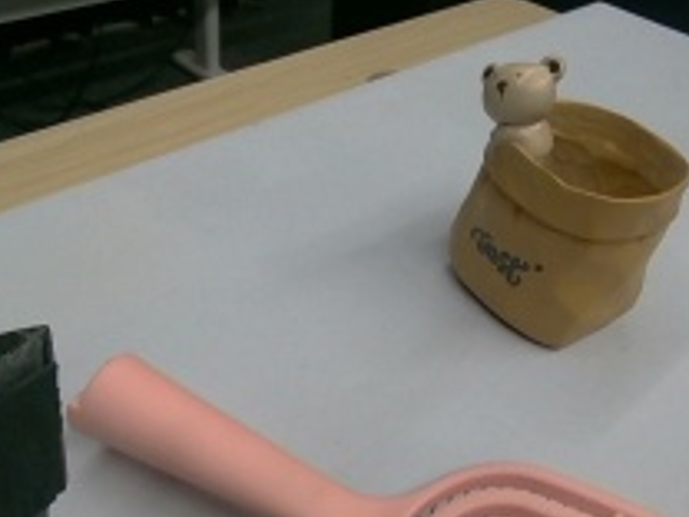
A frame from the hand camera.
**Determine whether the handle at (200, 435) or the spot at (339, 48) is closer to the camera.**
I'd say the handle at (200, 435).

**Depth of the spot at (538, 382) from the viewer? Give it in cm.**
Depth: 29.2 centimeters.

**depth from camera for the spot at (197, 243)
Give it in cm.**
Around 34.0 centimeters.

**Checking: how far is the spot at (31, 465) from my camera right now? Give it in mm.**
The depth is 78 millimeters.

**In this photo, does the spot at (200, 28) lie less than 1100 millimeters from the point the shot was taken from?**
No

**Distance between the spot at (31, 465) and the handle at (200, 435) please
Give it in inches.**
It's about 5.7 inches.

